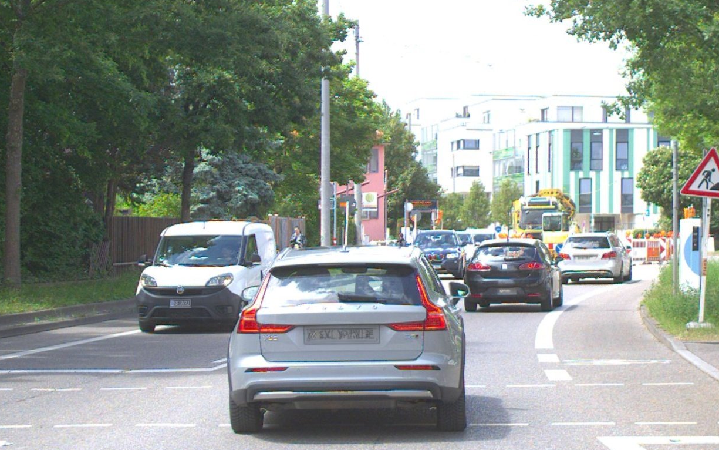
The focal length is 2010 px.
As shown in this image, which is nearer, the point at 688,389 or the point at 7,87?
the point at 688,389

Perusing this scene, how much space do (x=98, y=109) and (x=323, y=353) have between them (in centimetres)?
3626

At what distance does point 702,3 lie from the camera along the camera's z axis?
1116 inches

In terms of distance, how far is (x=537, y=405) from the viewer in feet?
60.3

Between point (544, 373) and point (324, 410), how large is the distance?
767 cm

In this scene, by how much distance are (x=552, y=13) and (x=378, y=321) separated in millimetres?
17747

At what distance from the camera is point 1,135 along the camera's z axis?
153ft

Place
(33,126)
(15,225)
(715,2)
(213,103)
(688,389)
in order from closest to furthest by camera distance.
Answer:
(688,389) → (715,2) → (33,126) → (15,225) → (213,103)

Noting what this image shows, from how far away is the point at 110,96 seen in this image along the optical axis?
47.0 meters

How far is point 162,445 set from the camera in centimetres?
1501

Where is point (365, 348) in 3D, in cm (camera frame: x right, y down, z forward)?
(4, 91, 1486)

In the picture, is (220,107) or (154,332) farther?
(220,107)

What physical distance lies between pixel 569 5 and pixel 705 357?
29.2ft

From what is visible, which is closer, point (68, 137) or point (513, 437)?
point (513, 437)

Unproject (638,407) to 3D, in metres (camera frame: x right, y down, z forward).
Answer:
(2.50, 1.63, 18.06)

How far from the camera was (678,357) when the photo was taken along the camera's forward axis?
81.7ft

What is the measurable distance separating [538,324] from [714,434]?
17.8 meters

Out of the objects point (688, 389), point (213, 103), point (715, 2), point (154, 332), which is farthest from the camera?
point (213, 103)

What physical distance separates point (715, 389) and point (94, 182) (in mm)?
34548

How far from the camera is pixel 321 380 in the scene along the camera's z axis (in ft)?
48.3

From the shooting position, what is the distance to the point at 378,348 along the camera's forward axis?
14814 millimetres

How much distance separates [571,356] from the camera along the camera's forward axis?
83.0 feet

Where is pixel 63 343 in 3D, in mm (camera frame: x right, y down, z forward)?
(-4276, 1704, 28917)
